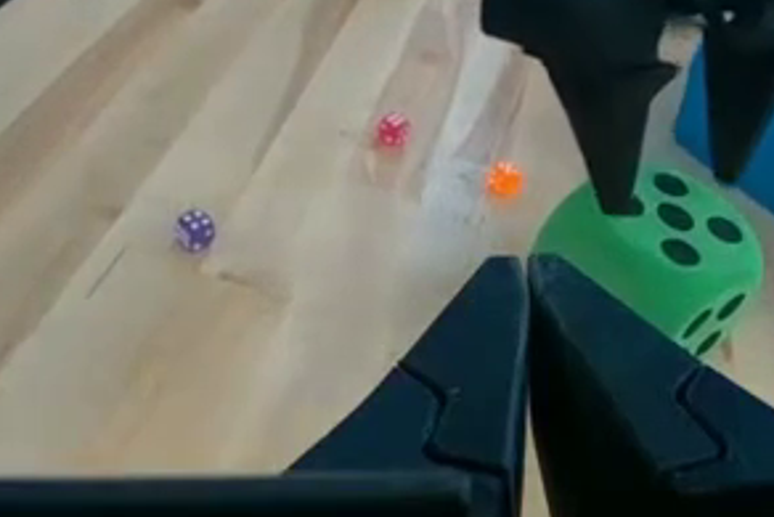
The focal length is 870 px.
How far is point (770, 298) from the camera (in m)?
0.480
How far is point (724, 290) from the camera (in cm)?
36.2
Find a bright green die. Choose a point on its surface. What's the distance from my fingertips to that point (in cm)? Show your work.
Where the fingertips would meet: pixel (541, 302), depth ≈ 10.9 cm
Bright green die: pixel (671, 255), depth ≈ 36.0 cm
Forward = object depth - fingertip depth = 36.0 - 10.9 = 25.1 cm
Right of the fingertips ≈ 7.9 cm
Down from the fingertips ≈ 2.4 cm
Total distance = √(forward² + right² + down²) = √(25.1² + 7.9² + 2.4²) = 26.4 cm
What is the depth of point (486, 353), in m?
0.077
